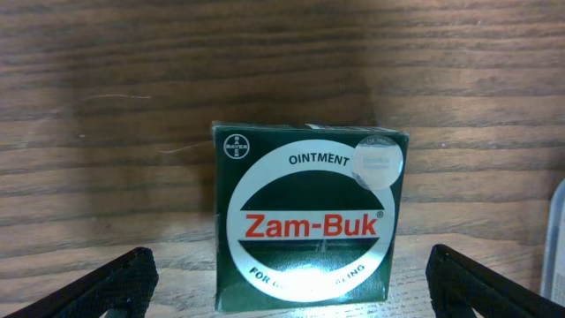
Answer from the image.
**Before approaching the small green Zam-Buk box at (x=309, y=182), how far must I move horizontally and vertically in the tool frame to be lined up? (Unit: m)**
You'd move 0.008 m right and 0.027 m up.

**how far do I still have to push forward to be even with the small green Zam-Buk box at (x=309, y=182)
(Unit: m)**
The small green Zam-Buk box at (x=309, y=182): 0.006 m.

